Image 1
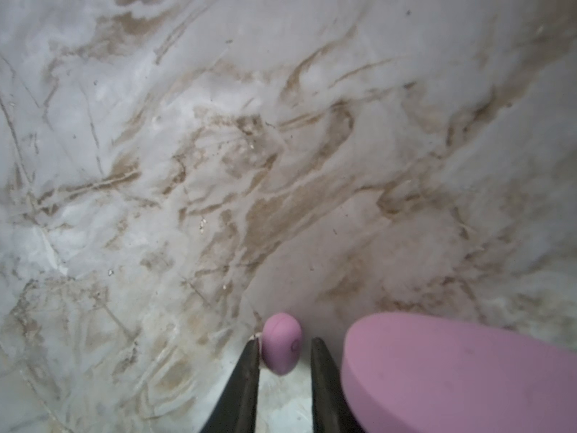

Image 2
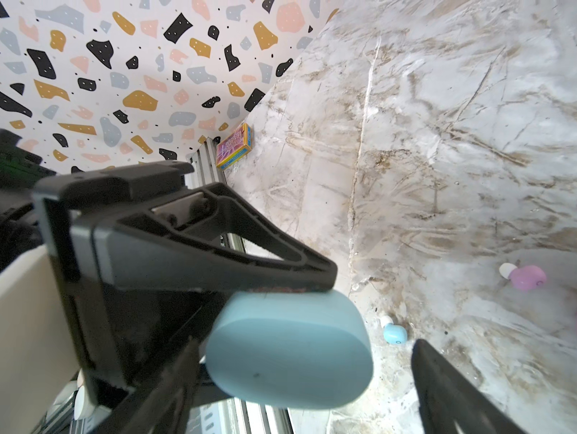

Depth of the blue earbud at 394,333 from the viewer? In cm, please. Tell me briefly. Roughly 22.5 centimetres.
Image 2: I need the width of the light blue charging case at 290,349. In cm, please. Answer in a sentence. I'd put it at 3.9 centimetres.
